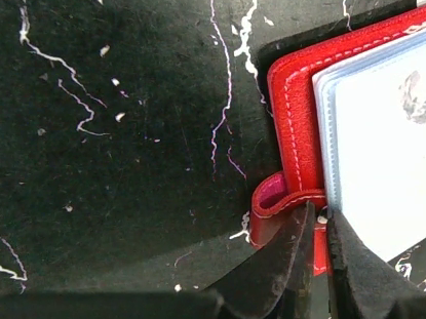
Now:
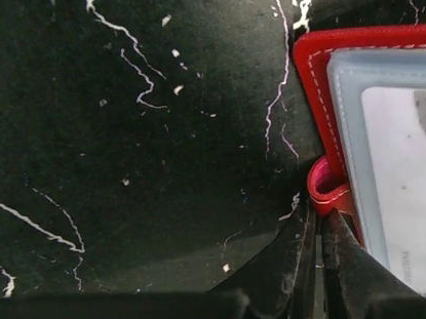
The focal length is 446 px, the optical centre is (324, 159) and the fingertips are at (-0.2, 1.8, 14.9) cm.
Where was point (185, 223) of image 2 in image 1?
[133, 246]
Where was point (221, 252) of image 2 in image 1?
[172, 273]
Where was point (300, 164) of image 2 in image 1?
[248, 184]
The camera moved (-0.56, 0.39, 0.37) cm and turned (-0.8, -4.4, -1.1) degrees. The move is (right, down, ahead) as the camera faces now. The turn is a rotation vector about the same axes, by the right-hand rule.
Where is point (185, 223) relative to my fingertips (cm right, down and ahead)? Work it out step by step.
Same point in image 1: (133, 246)
Lens distortion: small
Corrected for the turn = (133, 246) rotated by (0.8, 4.4, 1.1) degrees = (171, 234)
Shift in x = 171 - 185 = -14 px
Pixels from centre = 171 - 324 = -153 px
Depth = (focal length · move right - pixels from centre · move ahead) / shift = (446 · (-0.56) - (-153) · 0.37) / (-14) = (-249.76 - (-56.61)) / (-14) = -193.15 / (-14) = 13.8 cm
Right of the camera = (x - centre x) · depth / focal length = (185 - 324) · 13.8 / 446 = -4.3 cm
Down from the camera = (y - centre y) · depth / focal length = (223 - 159) · 13.8 / 446 = 2.0 cm
From the fingertips = (right, down, depth) - fingertips = (-4.3, 2.0, 13.8) - (-0.2, 1.8, 14.9) = (-4.1, 0.2, -1.1) cm
Is that point where the fingertips would close? maybe
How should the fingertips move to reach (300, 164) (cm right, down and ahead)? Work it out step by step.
Same point in image 1: (248, 184)
Lens distortion: small
Corrected for the turn = (248, 184) rotated by (0.8, 4.4, 1.1) degrees = (282, 176)
Shift in x = 282 - 300 = -18 px
Pixels from centre = 282 - 324 = -42 px
Depth = (focal length · move right - pixels from centre · move ahead) / shift = (446 · (-0.56) - (-42) · 0.37) / (-18) = (-249.76 - (-15.54)) / (-18) = -234.22 / (-18) = 13.0 cm
Right of the camera = (x - centre x) · depth / focal length = (300 - 324) · 13.0 / 446 = -0.7 cm
Down from the camera = (y - centre y) · depth / focal length = (164 - 159) · 13.0 / 446 = 0.1 cm
From the fingertips = (right, down, depth) - fingertips = (-0.7, 0.1, 13.0) - (-0.2, 1.8, 14.9) = (-0.5, -1.7, -1.9) cm
Is that point where the fingertips would close? no
